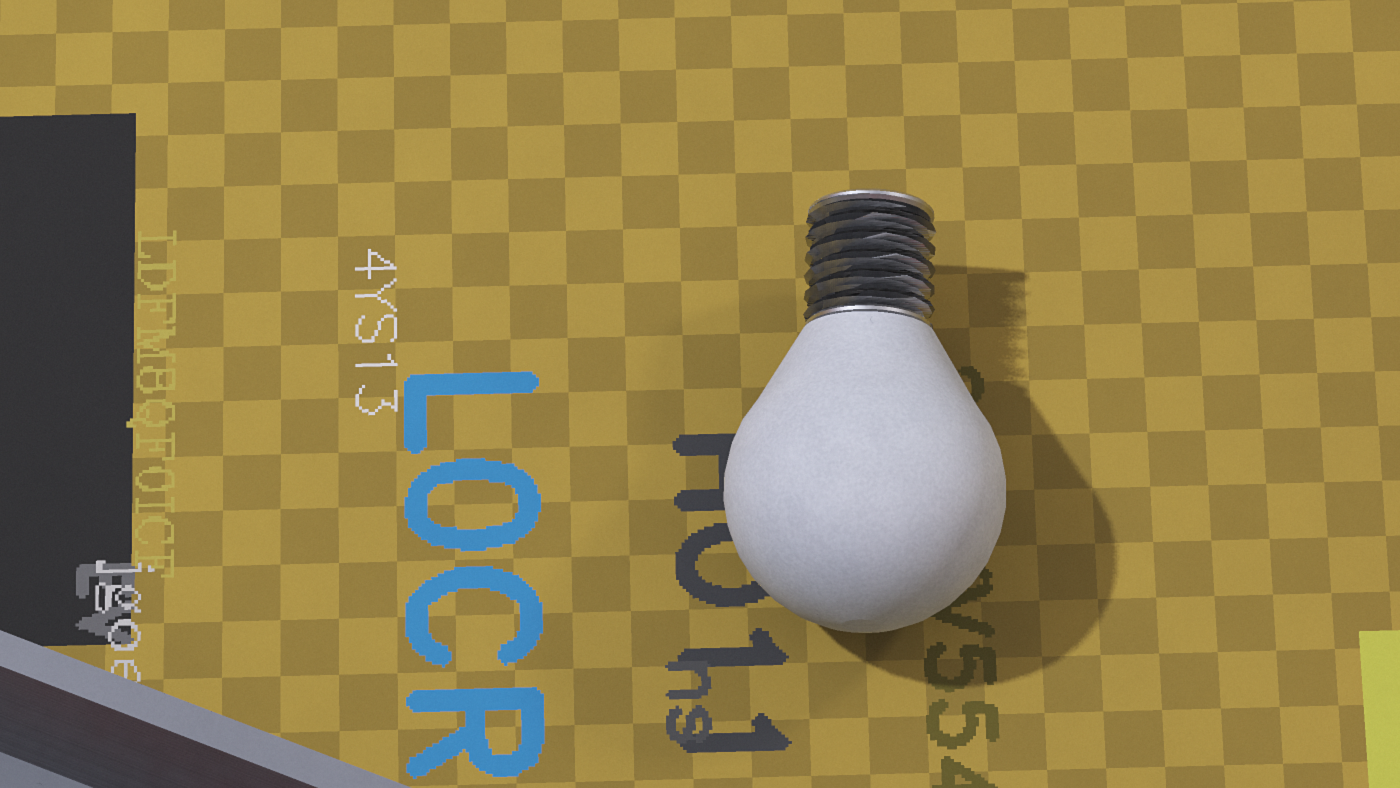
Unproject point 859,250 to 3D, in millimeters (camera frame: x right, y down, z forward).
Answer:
(31, -28, 1088)

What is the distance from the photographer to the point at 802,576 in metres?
1.06

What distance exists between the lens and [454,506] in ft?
3.65

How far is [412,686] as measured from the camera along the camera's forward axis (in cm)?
109.9

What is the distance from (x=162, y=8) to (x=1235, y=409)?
234mm

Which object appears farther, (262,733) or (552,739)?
(552,739)

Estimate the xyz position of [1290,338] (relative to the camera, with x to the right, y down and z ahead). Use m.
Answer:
(0.118, -0.011, 1.121)

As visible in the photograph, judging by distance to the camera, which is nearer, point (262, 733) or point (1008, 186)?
point (262, 733)

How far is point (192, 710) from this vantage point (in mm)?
1020

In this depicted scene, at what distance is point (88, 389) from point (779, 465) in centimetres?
15.0

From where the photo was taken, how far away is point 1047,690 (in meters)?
1.10

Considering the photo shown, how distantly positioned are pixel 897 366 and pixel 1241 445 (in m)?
0.08

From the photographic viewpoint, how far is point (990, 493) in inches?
42.10

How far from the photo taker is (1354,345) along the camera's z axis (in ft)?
3.68

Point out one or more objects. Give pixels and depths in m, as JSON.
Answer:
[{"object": "bulb", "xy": [866, 436], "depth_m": 1.058}]

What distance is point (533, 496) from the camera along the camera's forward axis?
1112 millimetres

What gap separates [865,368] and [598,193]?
0.296ft
